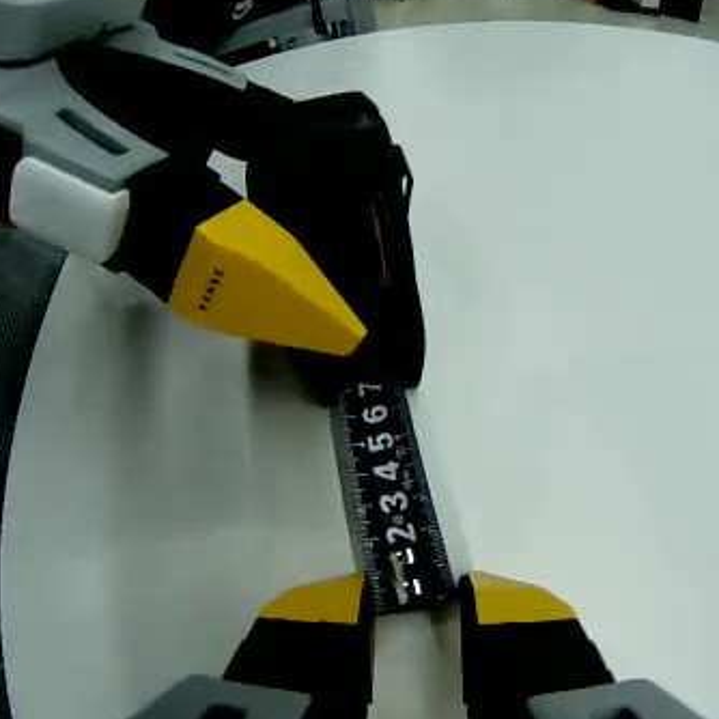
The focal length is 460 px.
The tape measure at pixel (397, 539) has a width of 24 mm.
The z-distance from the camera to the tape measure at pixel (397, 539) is 121 mm.
